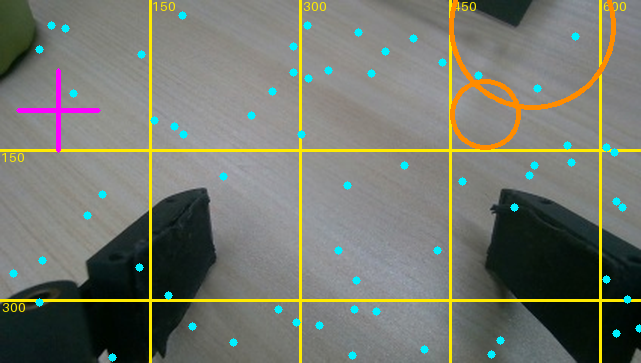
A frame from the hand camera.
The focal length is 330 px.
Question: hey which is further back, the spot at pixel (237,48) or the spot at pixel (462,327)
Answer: The spot at pixel (237,48)

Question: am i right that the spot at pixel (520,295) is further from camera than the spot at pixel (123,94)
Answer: No

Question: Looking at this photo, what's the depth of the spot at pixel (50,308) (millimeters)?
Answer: Approximately 49 mm

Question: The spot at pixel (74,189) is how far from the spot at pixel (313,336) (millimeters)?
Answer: Approximately 94 mm

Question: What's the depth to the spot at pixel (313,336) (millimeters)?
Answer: Approximately 92 mm

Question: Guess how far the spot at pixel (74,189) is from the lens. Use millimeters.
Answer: Approximately 112 mm

